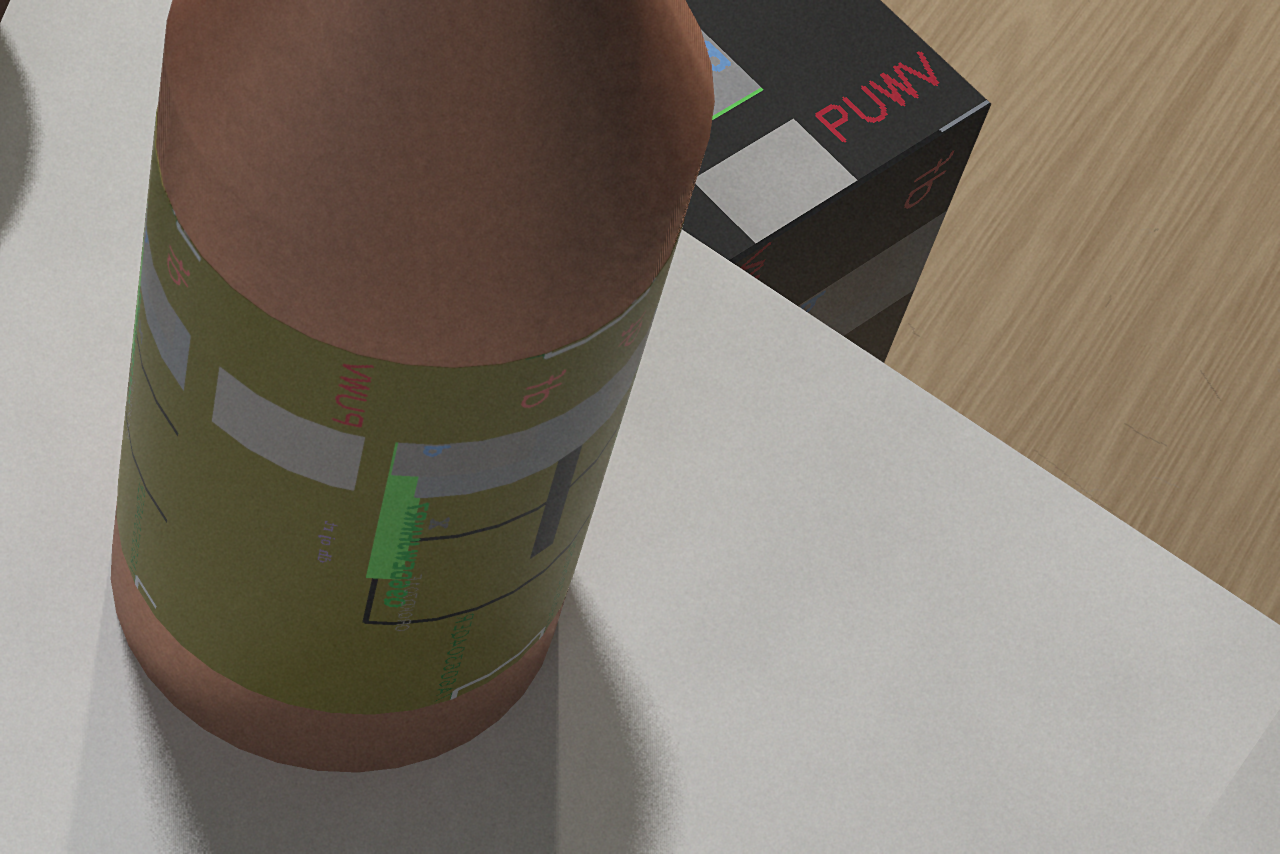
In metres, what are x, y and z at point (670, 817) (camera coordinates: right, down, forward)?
(0.004, 0.050, 0.433)

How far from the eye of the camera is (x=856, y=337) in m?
0.65

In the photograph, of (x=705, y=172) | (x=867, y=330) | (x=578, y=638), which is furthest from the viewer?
(x=867, y=330)

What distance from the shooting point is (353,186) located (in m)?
0.34

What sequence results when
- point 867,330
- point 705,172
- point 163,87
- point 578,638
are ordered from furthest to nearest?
point 867,330 > point 705,172 > point 578,638 > point 163,87

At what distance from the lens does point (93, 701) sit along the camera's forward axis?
427 mm

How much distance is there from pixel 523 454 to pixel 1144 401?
489mm

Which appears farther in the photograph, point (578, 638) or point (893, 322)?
point (893, 322)

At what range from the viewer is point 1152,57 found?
0.91 m

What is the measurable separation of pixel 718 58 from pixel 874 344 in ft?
0.27

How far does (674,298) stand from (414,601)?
0.325 feet

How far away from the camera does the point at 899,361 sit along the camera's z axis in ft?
2.75

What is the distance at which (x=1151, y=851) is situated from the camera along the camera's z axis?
0.44m

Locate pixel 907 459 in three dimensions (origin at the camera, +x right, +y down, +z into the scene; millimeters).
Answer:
(37, 5, 472)

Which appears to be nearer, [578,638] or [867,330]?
[578,638]

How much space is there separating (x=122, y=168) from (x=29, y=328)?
3.1 centimetres

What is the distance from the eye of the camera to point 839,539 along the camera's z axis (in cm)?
46.2

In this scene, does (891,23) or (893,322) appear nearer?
(891,23)

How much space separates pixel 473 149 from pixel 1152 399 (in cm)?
52.8

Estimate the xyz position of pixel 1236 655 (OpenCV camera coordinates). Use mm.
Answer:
(82, 31, 463)

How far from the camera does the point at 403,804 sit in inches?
16.80

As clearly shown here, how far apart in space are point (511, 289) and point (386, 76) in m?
0.03

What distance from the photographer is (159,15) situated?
1.617 ft
